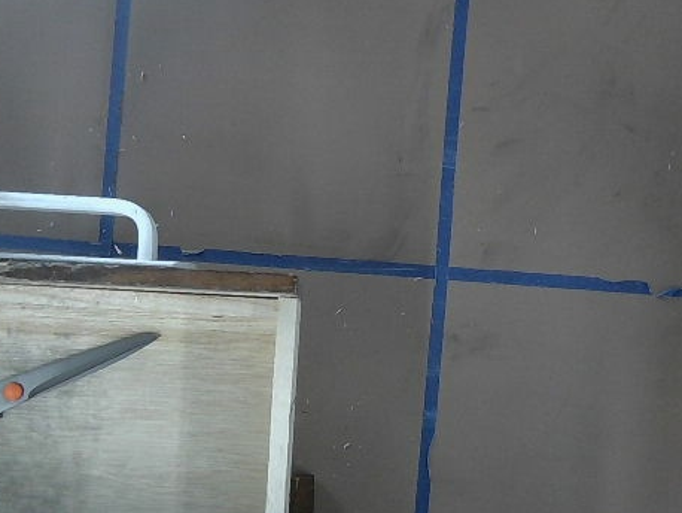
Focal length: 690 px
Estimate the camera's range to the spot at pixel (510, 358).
Measured from the camera, the spot at pixel (510, 358) is 50.1 cm away.
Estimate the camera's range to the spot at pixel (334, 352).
Measured from the camera, the spot at pixel (334, 352) is 49.9 cm away.
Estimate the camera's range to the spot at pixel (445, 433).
Measured from the camera, the spot at pixel (445, 433) is 49.9 cm away.
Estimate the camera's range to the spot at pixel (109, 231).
Measured from the camera, the spot at pixel (109, 231) is 49.8 cm away.
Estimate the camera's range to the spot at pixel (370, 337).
Measured from the camera, the spot at pixel (370, 337) is 50.0 cm away.
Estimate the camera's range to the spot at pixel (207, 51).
Measured from the camera, the spot at pixel (207, 51) is 50.2 cm away.
